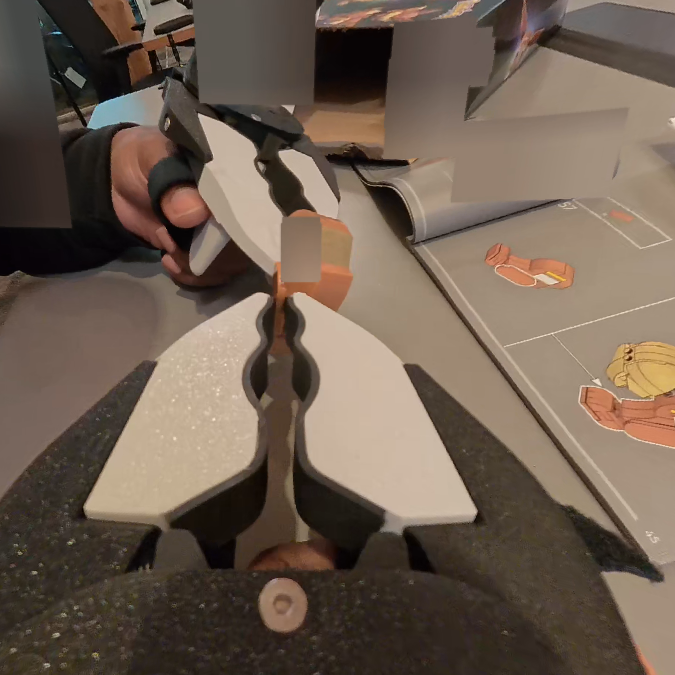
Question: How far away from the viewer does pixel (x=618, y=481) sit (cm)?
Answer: ~16.8 centimetres.

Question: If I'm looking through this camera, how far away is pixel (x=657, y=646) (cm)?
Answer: ~13.9 centimetres.

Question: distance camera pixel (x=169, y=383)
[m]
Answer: ~0.084 metres.

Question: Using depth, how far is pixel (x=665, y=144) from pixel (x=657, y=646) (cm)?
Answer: ~31.9 centimetres.

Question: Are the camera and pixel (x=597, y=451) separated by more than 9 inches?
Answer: No.

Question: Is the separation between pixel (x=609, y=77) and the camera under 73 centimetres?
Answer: Yes.

